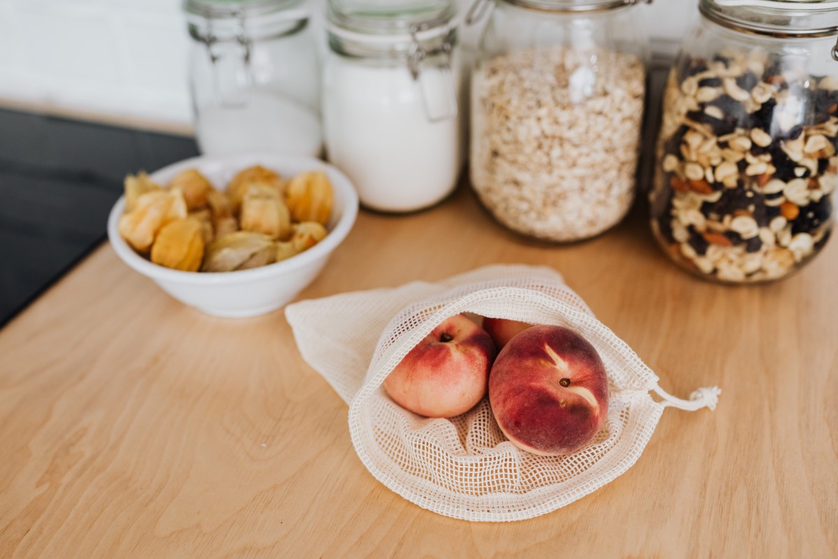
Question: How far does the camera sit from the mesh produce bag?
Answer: approximately 22.2 in

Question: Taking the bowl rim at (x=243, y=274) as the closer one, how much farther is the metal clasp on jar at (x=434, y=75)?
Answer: approximately 3.9 in

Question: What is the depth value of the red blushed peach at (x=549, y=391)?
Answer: approximately 20.8 in

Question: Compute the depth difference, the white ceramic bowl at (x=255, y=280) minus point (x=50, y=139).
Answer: approximately -11.7 in

